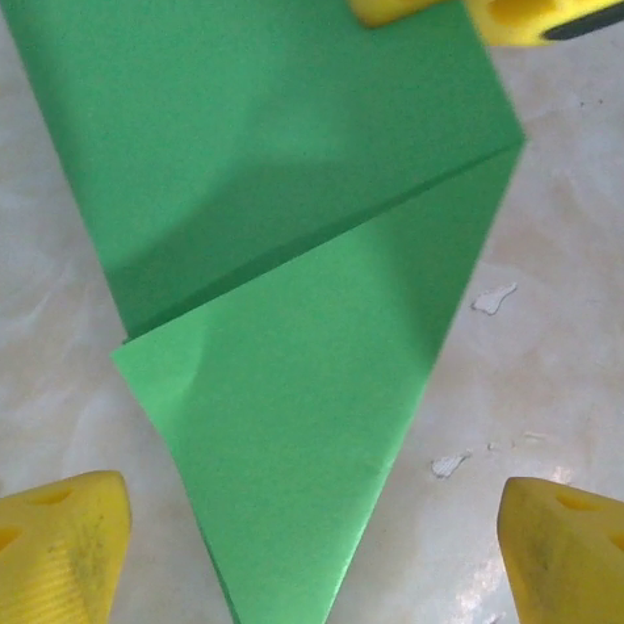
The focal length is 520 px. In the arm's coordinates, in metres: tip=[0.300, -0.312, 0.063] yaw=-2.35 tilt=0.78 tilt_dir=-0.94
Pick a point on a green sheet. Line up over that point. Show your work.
Green sheet: at (288, 171)
Going straight down, the gripper lands at: (310, 500)
Error right in the picture ≈ -0.007 m
Error up in the picture ≈ 0.060 m
Picture right, in the arm's axes = (cos(yaw), sin(yaw)) = (cos(-2.35), sin(-2.35)) = (-0.703, -0.711)
Picture up, in the arm's axes = (-sin(yaw), cos(yaw)) = (0.711, -0.703)
Move = error right * picture right + error up * picture up = -0.007 * (-0.703, -0.711) + 0.060 * (0.711, -0.703) = (0.048, -0.037) m
New position = tip + move = (0.300, -0.312) + (0.048, -0.037) = (0.348, -0.349) m
Length of the move = sqrt(0.048^2 + (-0.037)^2) = 0.061 m
Lined up already (within 0.02 m)? 0.061 >= 0.02, so no
